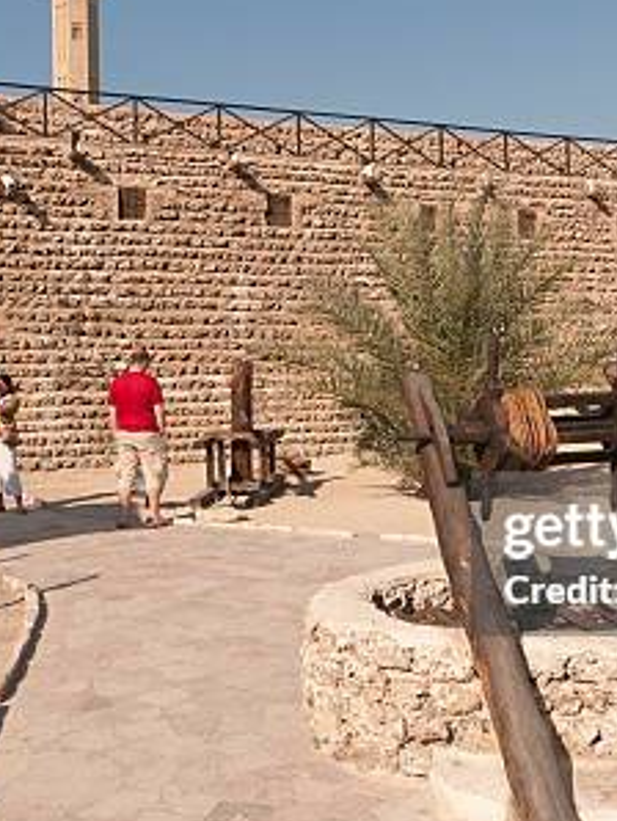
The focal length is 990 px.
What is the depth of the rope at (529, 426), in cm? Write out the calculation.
Edges: (516, 385), (541, 466)
Physical span ≈ 33.6 cm
Span in the image = sqrt((541 - 516)^2 + (466 - 385)^2) = 85 px
Depth = focal length * physical span / span in the image = 990 * 33.6 / 85 = 391.3 cm
